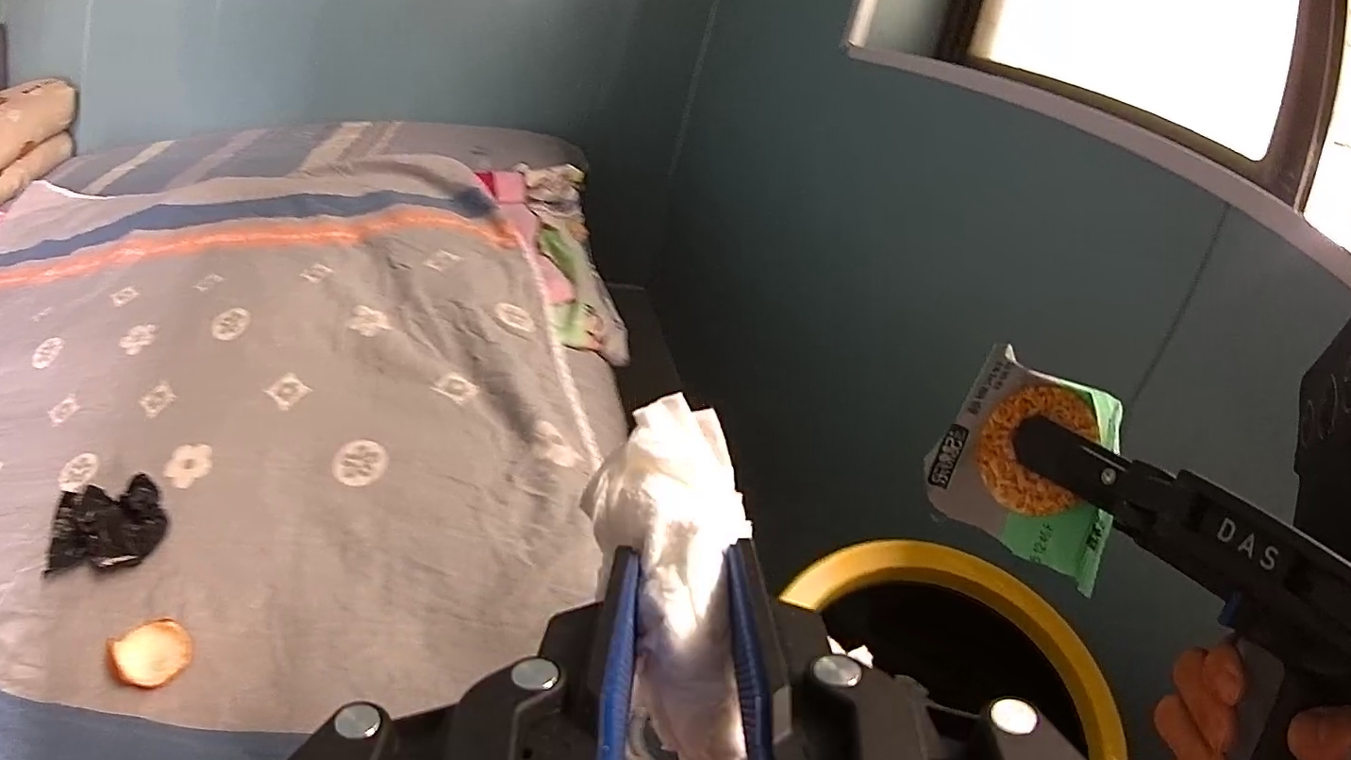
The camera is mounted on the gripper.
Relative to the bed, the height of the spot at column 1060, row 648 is 1.6 inches.
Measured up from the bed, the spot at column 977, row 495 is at 7.8 inches.
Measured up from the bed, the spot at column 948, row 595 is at 1.1 inches.
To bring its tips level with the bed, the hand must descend 8.1 inches.
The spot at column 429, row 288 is 1.0 inches above the bed.
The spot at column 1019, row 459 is 8.5 inches above the bed.
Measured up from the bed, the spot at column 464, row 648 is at 0.0 inches.
